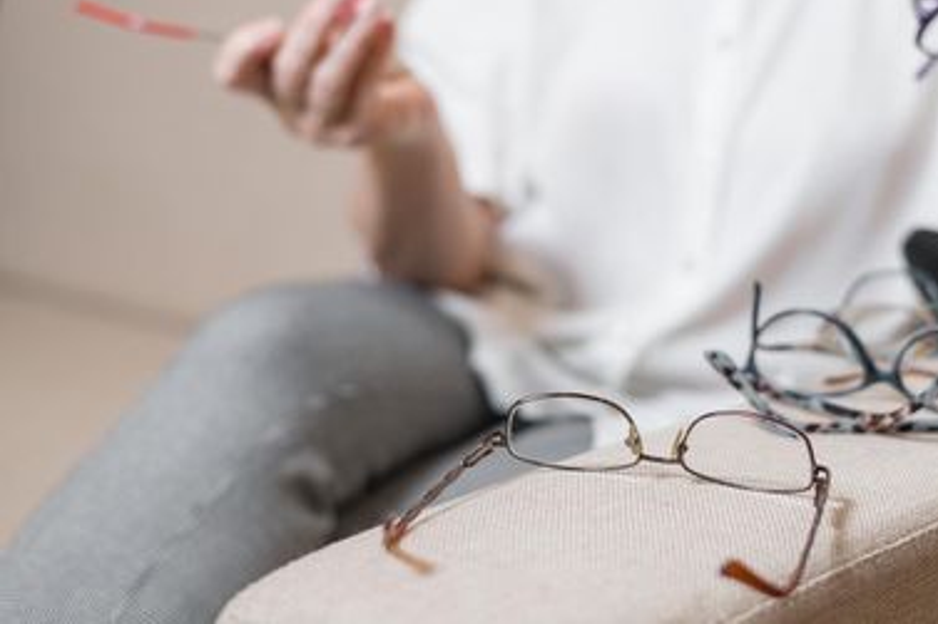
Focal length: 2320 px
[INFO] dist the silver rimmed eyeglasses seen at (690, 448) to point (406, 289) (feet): 1.2
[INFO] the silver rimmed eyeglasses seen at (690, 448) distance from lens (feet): 3.1
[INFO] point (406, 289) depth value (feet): 4.2
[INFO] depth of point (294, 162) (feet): 4.8
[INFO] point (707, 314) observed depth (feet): 4.0
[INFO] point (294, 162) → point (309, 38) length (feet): 1.2
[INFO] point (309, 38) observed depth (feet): 3.6
